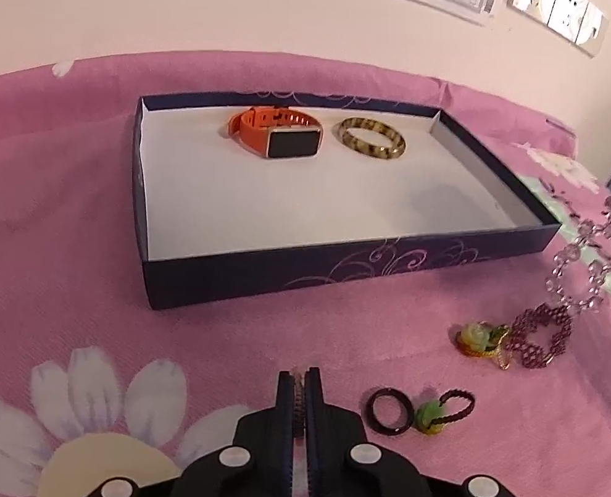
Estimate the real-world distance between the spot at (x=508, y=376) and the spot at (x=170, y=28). 401 millimeters.
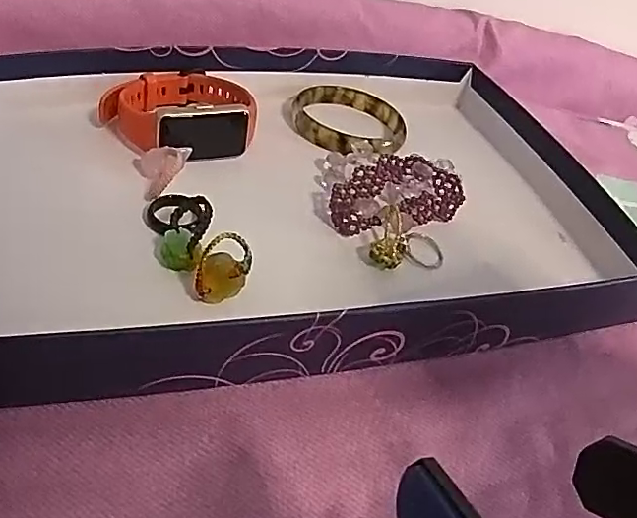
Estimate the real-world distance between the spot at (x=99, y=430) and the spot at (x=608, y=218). 250 millimeters.
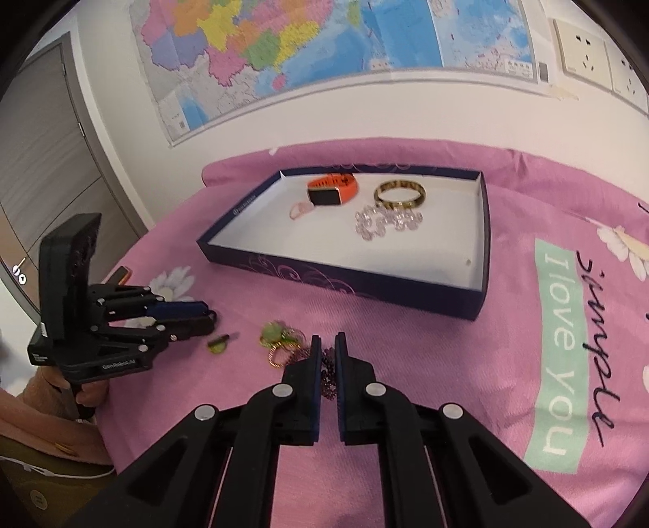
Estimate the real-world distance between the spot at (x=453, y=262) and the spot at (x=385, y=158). 230 millimeters.
